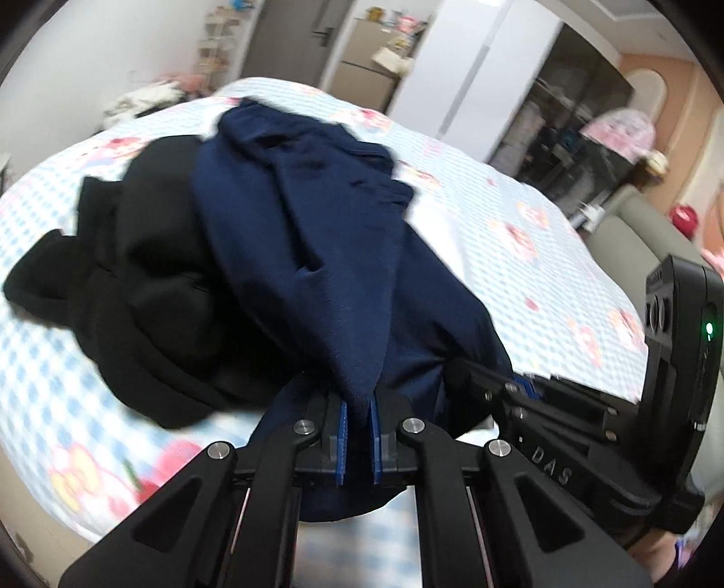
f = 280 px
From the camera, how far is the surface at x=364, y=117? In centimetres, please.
84.3 centimetres
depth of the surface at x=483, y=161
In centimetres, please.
173.9 centimetres
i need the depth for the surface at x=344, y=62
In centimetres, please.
148.7 centimetres
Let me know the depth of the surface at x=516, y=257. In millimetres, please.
631 millimetres
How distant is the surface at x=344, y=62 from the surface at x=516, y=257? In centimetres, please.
191.2 centimetres
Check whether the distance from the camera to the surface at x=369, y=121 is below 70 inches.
yes
